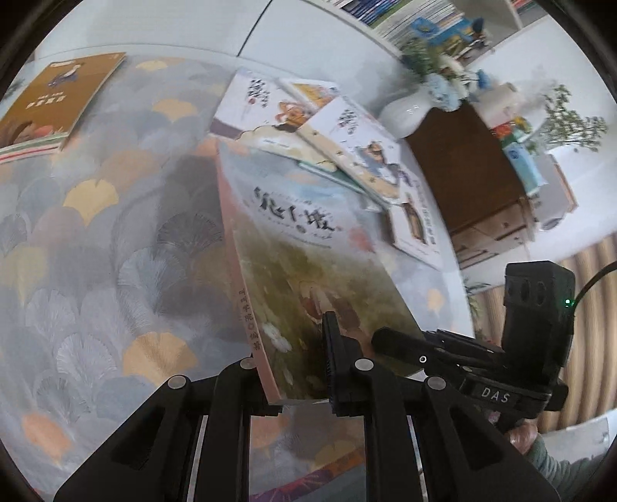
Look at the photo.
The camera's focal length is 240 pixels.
- Given 80 centimetres, is the white vase near (405, 112) nearer the camera than that? Reply YES or NO.
= YES
- Could you tell me how far apart the patterned tablecloth near (116, 270) and the wooden cabinet near (474, 173) really are (centimeters)? Just the number.
= 65.8
- In this picture, how far from the camera is the wooden cabinet near (474, 173) (centimeters)? Just the number.
= 43.7
- Can you tell how far the patterned tablecloth near (116, 270) is from the camera (centimeters)? Just the number.
= 13.7
- How far from the camera would you say the spot at pixel (301, 107) is (centimeters)? Just the number.
= 31.9
- Could you estimate how far the spot at pixel (474, 184) is from the camera (centimeters)? Just the number.
= 44.1
- The spot at pixel (196, 269) — depth (centimeters)? Just the number.
= 17.6
- whats closer to the camera the spot at pixel (186, 108) or the spot at pixel (234, 64)
= spot at pixel (186, 108)
